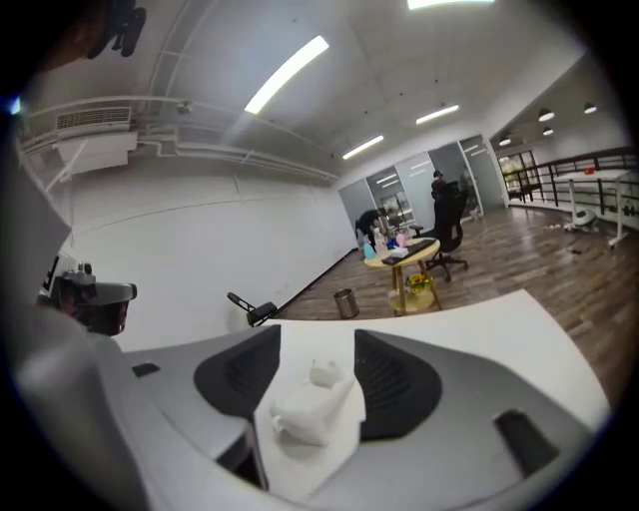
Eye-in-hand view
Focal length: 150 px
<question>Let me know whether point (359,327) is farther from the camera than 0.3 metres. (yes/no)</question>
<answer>yes</answer>
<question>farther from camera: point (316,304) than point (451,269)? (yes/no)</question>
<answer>yes</answer>
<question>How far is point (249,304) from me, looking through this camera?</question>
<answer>It's about 2.15 metres away.</answer>
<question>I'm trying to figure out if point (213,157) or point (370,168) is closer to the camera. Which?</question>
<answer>Point (213,157) sits closer.</answer>
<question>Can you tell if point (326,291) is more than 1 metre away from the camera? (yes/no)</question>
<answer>yes</answer>
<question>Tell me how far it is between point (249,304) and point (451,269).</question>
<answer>Around 2.99 metres.</answer>
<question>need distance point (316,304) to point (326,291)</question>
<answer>Just about 0.43 metres.</answer>
